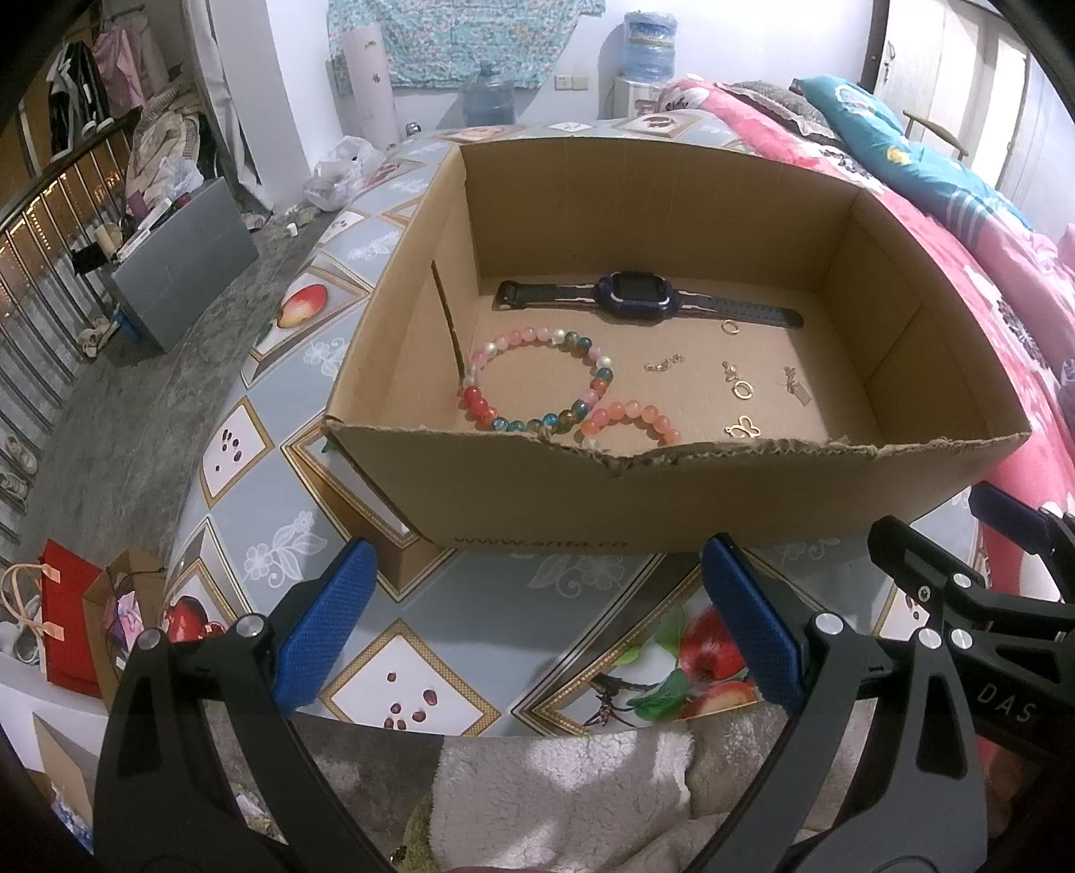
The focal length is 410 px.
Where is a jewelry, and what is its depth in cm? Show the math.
Location: (554, 422)
Endpoints: (466, 373), (607, 386)
Apparent size = sqrt((607 - 466)^2 + (386 - 373)^2) = 142 px
Real size: about 8.8 cm
Depth = focal length * real size / apparent size = 410 * 8.8 / 142 = 25.4 cm
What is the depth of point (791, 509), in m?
0.137
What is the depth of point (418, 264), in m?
0.172
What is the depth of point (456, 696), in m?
0.159
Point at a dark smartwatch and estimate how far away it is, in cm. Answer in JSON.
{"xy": [632, 295], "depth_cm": 27.7}
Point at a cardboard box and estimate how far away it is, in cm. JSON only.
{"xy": [811, 250], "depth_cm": 26.2}
